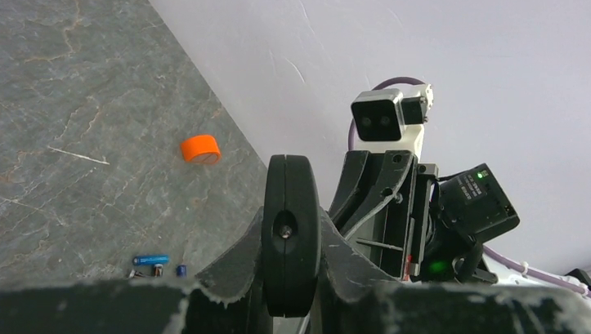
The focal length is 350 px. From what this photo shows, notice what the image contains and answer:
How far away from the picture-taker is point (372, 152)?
31.8 centimetres

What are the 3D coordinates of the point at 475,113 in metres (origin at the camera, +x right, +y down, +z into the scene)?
(0.340, -0.101, 0.664)

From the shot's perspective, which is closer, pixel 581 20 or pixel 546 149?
pixel 581 20

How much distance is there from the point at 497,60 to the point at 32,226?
28.41 inches

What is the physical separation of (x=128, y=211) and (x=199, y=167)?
0.169 meters

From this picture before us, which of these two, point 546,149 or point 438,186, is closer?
point 438,186

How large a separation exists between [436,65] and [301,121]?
285 millimetres

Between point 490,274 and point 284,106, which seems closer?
point 490,274

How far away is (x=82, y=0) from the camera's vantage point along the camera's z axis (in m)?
0.550

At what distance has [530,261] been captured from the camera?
2.372 ft

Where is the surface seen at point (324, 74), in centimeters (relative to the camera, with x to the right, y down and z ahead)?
(5.8, -18.7, 71.7)

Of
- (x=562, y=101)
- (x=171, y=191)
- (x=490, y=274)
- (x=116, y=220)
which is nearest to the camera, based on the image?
(x=490, y=274)

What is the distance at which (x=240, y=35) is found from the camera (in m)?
0.736

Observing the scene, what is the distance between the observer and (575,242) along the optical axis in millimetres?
691

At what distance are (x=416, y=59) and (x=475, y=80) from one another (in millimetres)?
113

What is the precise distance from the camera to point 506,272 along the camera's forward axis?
400 millimetres

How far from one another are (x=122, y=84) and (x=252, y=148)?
297mm

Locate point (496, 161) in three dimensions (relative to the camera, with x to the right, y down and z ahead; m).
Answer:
(0.390, -0.011, 0.679)

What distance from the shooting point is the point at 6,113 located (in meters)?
0.364

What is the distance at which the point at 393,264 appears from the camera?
256 mm

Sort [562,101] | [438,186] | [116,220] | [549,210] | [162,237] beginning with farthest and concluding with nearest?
[549,210] > [562,101] > [162,237] > [116,220] > [438,186]

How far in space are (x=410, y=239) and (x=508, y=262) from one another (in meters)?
0.214

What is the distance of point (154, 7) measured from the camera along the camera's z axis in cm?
76.4
